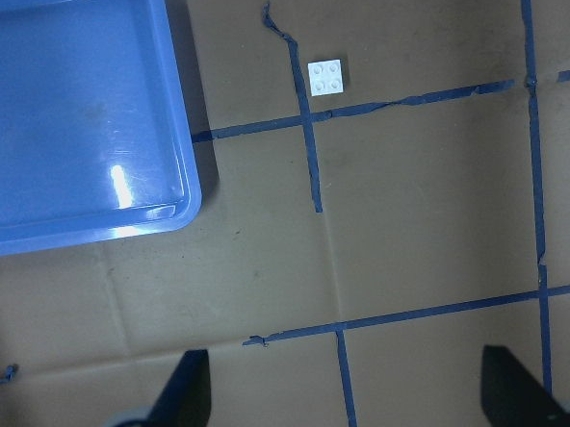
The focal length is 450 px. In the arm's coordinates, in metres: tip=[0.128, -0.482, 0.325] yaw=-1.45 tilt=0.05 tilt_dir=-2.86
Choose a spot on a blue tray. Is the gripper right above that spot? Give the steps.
Blue tray: pixel (97, 158)
Going straight down, the gripper lands at: (319, 206)
Error right in the image ≈ -0.234 m
Error up in the image ≈ 0.059 m
Image right, in the arm's axes = (cos(yaw), sin(yaw)) = (cos(-1.45), sin(-1.45)) = (0.121, -0.993)
Image up, in the arm's axes = (-sin(yaw), cos(yaw)) = (0.993, 0.121)
Move = error right · image right + error up · image up = -0.234 · (0.121, -0.993) + 0.059 · (0.993, 0.121) = (0.030, 0.240) m
Goal = tip + move = (0.128, -0.482) + (0.030, 0.240) = (0.158, -0.242) m
Distance to move = √(0.030² + 0.240²) = 0.242 m
Lined up (within 0.02 m)? 0.242 ≥ 0.02, so no
